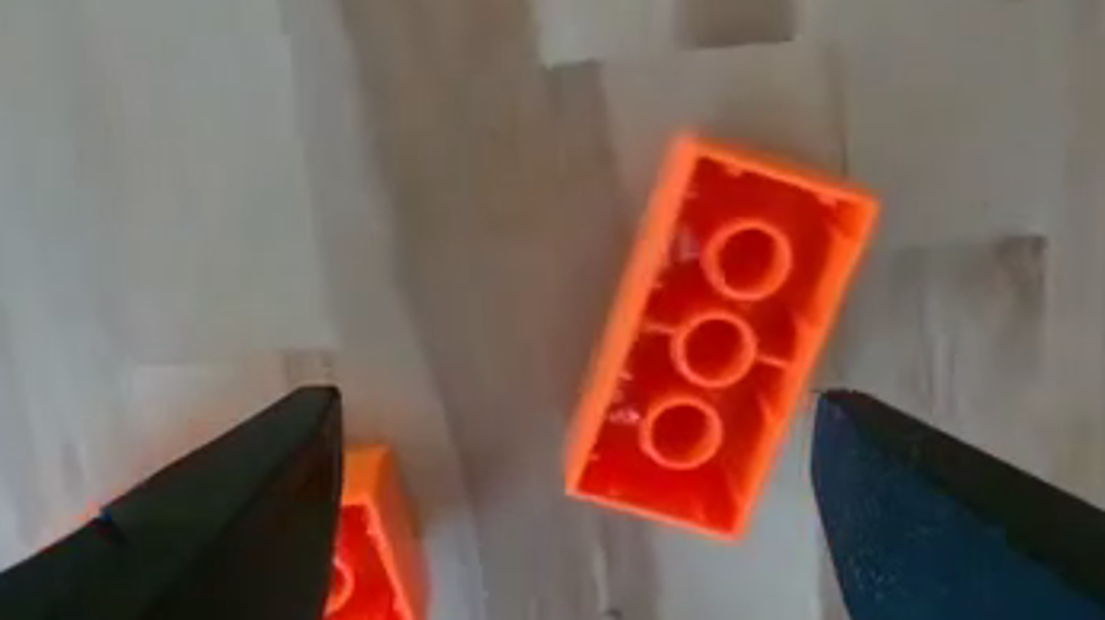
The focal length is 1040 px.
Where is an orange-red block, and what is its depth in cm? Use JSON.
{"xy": [755, 234], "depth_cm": 17.0}
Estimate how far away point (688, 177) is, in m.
0.167
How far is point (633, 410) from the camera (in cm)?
17.7
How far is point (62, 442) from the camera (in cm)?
20.3
